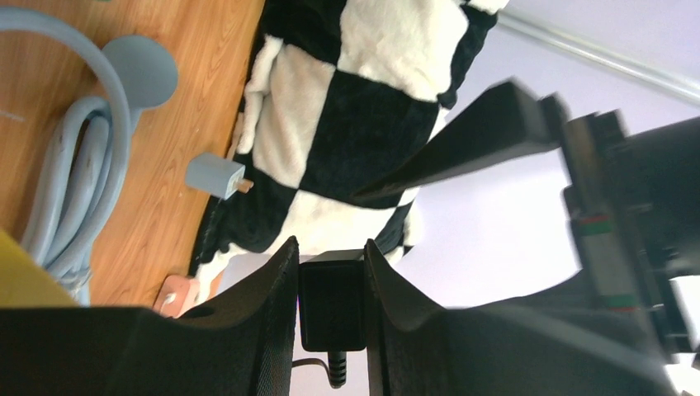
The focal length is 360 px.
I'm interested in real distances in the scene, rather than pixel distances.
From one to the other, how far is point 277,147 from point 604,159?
343mm

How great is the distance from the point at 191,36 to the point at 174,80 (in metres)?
0.085

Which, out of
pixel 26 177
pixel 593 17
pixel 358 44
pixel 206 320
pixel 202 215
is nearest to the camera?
pixel 206 320

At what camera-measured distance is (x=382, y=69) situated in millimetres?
382

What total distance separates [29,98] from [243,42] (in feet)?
0.770

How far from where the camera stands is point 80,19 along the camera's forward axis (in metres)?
0.161

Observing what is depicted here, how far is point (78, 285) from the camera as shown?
0.598 feet

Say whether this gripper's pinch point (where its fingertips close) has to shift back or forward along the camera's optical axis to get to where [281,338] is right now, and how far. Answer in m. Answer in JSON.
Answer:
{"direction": "back", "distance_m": 0.051}

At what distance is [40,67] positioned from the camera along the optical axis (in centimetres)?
15.1

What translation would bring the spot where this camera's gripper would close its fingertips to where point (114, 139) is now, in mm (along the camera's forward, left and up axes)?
(15, 102, 46)

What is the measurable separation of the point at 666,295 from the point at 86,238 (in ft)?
0.772

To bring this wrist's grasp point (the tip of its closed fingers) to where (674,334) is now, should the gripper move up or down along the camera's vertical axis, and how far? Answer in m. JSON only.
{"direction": "down", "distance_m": 0.022}

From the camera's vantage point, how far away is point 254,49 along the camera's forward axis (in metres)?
0.389

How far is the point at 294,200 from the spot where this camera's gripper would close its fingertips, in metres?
0.292

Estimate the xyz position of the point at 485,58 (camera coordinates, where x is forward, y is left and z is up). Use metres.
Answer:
(0.668, -0.263, 0.261)

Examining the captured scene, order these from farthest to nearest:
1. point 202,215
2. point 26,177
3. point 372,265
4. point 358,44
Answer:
point 202,215 > point 358,44 > point 26,177 > point 372,265

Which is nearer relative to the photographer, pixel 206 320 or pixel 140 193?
pixel 206 320

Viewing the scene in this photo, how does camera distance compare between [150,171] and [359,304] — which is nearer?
[359,304]

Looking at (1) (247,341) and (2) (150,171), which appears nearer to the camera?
(1) (247,341)

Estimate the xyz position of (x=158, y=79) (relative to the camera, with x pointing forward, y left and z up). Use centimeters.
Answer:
(18.6, 9.9, 6.1)

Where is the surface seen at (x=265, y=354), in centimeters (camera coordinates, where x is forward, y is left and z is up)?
(8.0, 1.8, -3.6)

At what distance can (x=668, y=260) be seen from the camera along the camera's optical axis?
0.374ft

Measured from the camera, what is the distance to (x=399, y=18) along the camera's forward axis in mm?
349

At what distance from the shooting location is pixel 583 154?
4.47 inches

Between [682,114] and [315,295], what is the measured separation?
0.884 metres

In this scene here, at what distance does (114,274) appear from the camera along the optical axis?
26.9cm

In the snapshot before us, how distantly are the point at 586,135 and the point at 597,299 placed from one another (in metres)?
0.052
